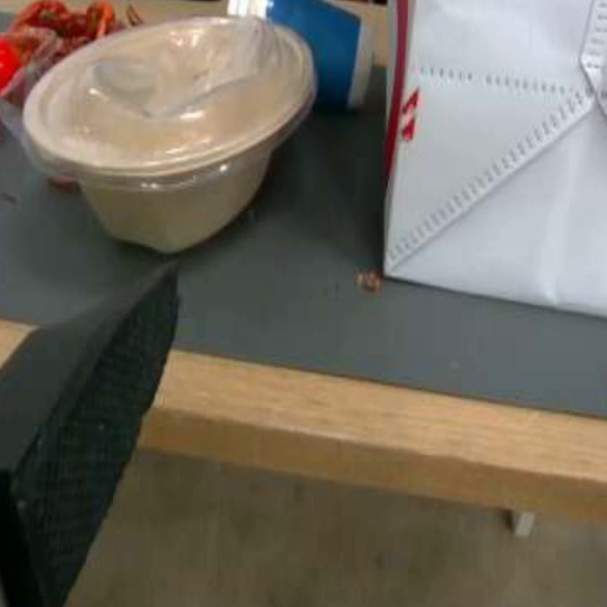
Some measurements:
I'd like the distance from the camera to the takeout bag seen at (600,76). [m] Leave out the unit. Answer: 0.284
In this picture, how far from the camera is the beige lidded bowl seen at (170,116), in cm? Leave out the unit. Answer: 29.7
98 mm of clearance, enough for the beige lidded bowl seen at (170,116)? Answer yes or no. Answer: No.
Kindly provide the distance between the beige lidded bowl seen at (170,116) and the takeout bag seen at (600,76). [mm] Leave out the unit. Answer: 232
